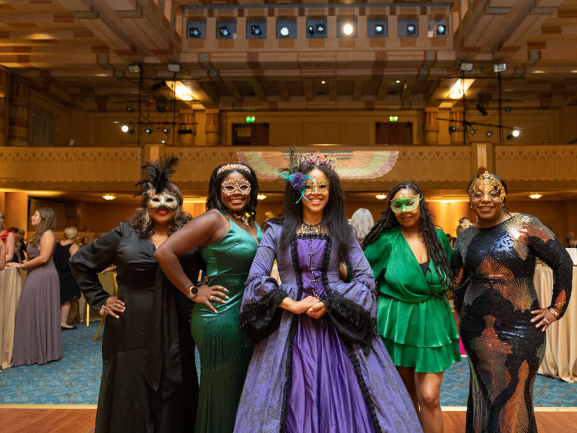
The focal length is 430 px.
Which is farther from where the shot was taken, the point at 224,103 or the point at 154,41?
the point at 224,103

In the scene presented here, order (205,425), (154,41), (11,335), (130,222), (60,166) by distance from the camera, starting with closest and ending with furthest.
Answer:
(205,425), (130,222), (11,335), (154,41), (60,166)

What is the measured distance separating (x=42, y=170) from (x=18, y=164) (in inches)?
25.5

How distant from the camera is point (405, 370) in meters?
2.34

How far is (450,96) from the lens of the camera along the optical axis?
48.5ft

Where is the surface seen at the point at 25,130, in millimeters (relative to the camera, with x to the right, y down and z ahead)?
(-8209, -2673, 13828)

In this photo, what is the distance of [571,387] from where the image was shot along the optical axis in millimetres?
3995

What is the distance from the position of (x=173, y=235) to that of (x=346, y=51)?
11509 mm

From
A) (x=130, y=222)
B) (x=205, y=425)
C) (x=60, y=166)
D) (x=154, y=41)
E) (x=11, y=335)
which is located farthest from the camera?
(x=60, y=166)

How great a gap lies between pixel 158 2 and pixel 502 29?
8.53m

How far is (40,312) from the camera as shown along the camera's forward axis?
5060 mm

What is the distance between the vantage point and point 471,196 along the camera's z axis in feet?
7.57

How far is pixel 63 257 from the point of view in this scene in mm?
6862

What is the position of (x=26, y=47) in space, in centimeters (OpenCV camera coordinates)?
(-749, -482, 1264)

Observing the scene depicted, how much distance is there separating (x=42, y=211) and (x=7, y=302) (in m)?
1.06

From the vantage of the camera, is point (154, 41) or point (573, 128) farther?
point (573, 128)

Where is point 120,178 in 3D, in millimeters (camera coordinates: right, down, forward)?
(-5193, -1173, 13569)

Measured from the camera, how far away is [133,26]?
10.6m

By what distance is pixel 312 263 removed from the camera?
2009mm

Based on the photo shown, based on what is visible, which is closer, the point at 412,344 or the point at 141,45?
the point at 412,344

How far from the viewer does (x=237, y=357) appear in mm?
2080

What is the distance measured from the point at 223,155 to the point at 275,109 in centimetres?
424

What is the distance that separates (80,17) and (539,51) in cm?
1187
